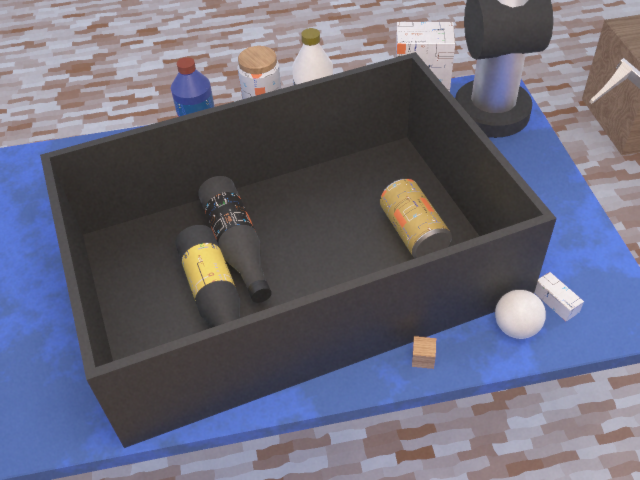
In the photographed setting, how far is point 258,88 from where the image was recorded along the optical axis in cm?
124.7

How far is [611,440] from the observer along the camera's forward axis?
168.9cm

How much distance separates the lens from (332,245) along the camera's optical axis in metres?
1.13

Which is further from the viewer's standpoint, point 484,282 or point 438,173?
point 438,173

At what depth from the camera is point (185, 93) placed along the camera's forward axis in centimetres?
121.9

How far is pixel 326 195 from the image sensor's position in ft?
3.94

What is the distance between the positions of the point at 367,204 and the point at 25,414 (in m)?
0.59

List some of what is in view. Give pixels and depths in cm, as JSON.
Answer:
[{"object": "cube", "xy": [424, 352], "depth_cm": 96.5}, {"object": "can", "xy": [414, 218], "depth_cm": 107.5}]

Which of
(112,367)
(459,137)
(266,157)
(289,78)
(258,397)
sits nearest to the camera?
(112,367)

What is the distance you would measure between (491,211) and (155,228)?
527 millimetres

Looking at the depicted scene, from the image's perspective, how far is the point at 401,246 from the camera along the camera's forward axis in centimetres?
112.3

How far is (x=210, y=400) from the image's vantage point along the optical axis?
921 millimetres

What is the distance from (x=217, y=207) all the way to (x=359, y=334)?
0.32 metres

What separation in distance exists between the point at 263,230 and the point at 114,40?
2008 mm

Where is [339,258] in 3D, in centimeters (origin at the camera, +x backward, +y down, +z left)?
(-111.2, 2.8, -3.0)

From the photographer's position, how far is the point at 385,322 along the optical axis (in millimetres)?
947

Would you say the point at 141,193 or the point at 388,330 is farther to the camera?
the point at 141,193

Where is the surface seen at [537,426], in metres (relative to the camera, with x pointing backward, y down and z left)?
(-1.720, 0.442, -0.515)
